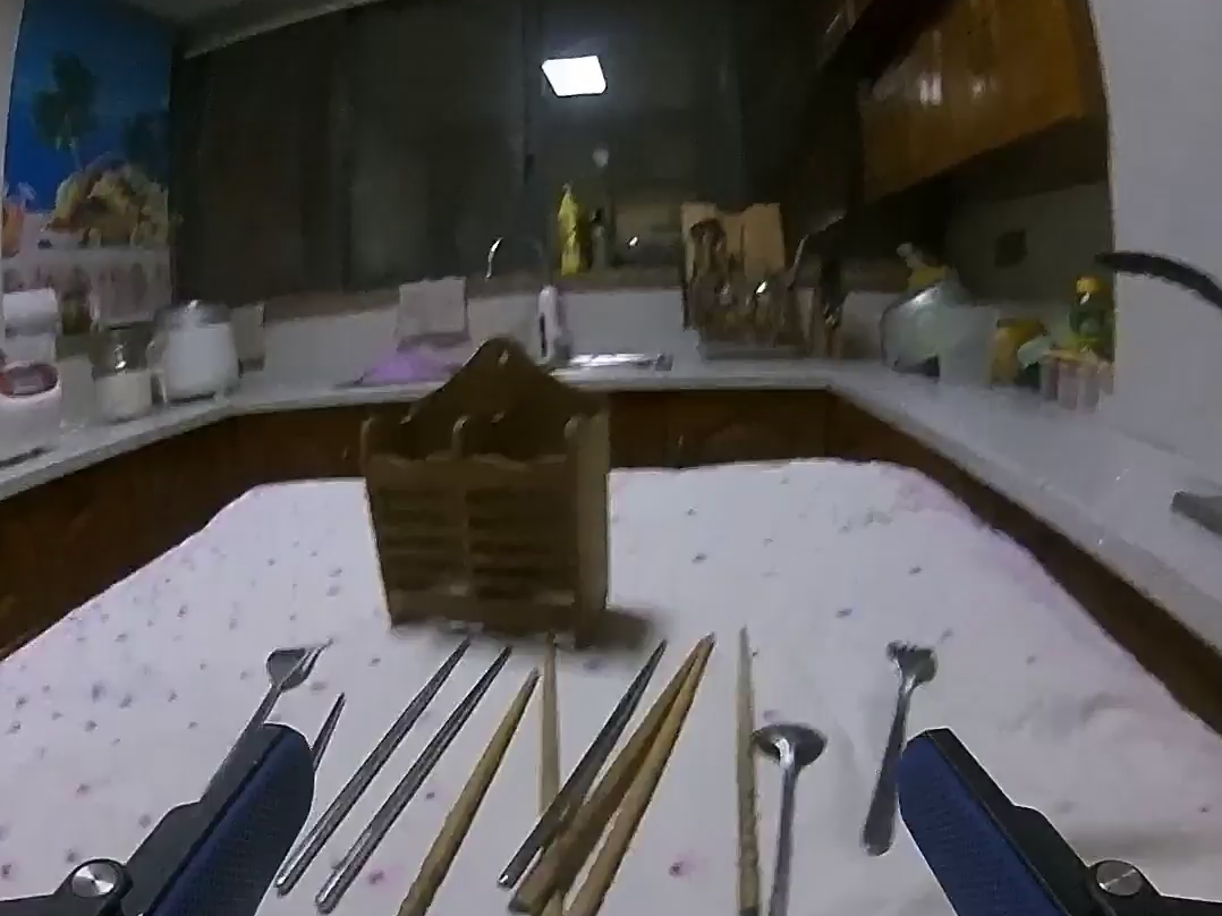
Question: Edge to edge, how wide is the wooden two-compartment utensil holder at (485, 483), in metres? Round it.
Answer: 0.15 metres.

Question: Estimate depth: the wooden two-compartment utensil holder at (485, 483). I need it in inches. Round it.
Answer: 16 inches.

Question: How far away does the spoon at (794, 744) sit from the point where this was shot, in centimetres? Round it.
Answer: 31 centimetres.

